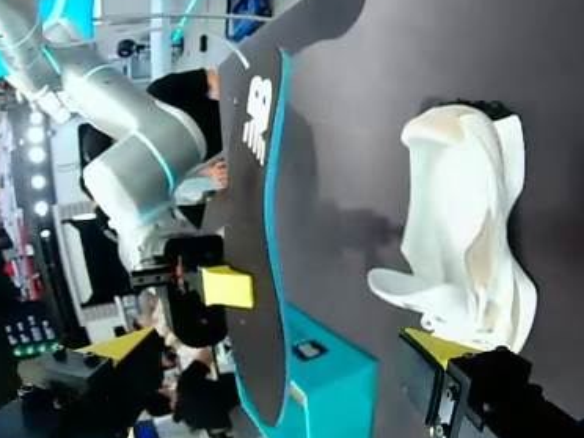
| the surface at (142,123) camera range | 42.6 centimeters |
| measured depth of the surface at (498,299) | 24.1 centimeters |
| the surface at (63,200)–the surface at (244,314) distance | 594.1 centimeters |
